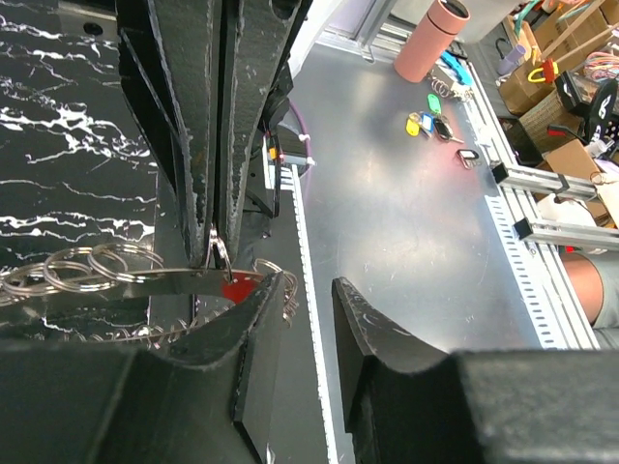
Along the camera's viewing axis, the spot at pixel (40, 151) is 38.2 cm out.
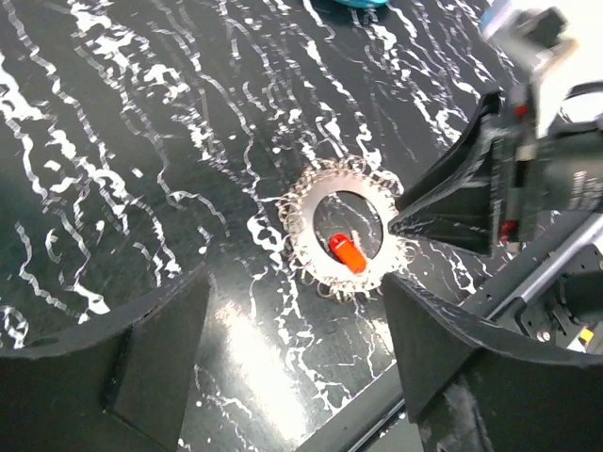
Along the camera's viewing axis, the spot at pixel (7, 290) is 28.4 cm out.
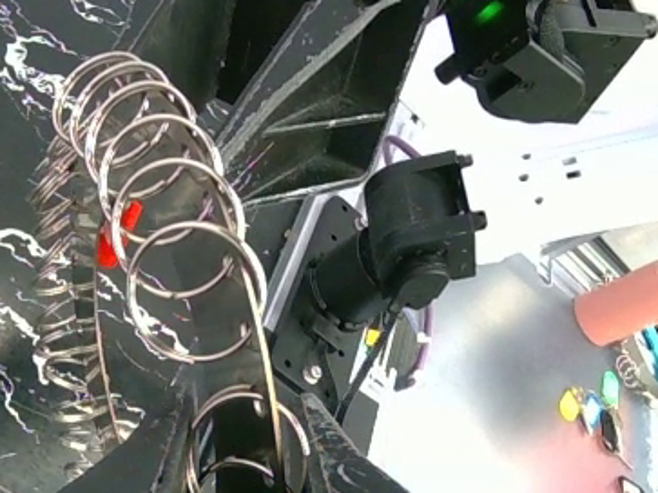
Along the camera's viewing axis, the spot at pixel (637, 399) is 85.4 cm out.
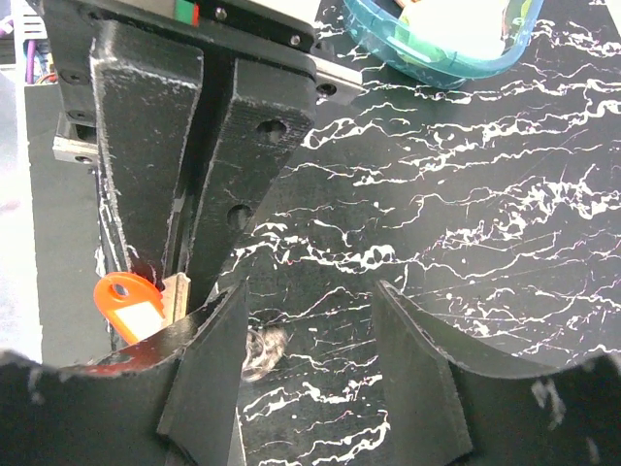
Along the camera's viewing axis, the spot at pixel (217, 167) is 10.2 cm out.
